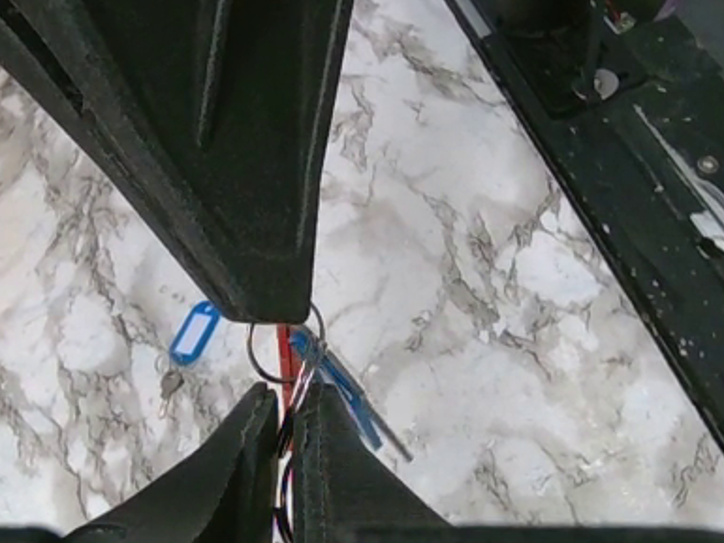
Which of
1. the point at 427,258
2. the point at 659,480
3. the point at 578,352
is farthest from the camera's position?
the point at 427,258

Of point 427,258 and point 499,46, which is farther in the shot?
point 499,46

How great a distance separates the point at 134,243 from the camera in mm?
540

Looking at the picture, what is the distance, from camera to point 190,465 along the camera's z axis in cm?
9.7

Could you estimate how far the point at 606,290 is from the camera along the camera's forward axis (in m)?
0.433

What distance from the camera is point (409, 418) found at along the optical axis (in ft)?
1.357

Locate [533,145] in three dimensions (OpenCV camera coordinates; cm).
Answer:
(11.6, -8.5, 51.1)

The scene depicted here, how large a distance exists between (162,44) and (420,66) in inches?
18.73

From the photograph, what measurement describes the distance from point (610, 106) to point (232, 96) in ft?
1.413

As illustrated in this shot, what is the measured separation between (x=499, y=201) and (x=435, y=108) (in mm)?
104

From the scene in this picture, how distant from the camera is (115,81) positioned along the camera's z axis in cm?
11.8

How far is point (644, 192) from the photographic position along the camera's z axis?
0.466 m

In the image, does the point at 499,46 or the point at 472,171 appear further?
the point at 499,46

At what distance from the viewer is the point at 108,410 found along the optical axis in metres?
0.460

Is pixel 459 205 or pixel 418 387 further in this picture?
pixel 459 205

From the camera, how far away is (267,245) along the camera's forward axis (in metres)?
0.133

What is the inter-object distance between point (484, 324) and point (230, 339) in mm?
161

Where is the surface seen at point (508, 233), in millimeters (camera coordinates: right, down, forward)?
(92, -23, 471)

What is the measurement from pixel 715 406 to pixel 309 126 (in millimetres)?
323

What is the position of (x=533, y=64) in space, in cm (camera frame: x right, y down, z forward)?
(12.3, -14.8, 54.4)

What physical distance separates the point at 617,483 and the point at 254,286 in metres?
0.297

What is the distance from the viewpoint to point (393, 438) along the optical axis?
408 mm

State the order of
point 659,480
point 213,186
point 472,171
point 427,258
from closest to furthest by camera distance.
point 213,186 < point 659,480 < point 427,258 < point 472,171
